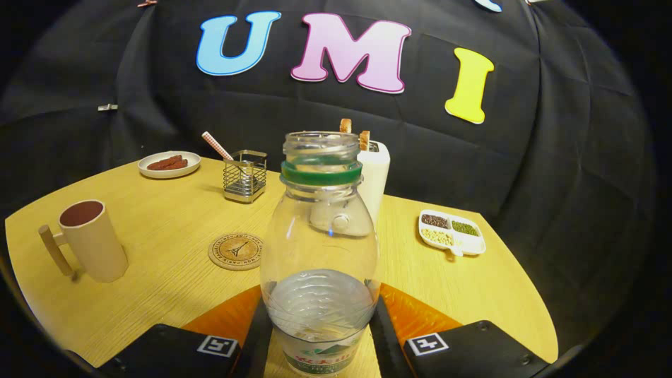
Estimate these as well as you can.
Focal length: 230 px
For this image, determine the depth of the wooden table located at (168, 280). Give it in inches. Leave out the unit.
8.2
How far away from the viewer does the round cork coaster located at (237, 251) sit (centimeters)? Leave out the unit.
30.1
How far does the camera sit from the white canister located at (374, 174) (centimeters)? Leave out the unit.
35.9
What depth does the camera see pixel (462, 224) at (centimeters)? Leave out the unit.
46.9
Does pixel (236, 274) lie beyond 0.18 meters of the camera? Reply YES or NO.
YES
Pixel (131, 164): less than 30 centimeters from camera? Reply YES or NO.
NO
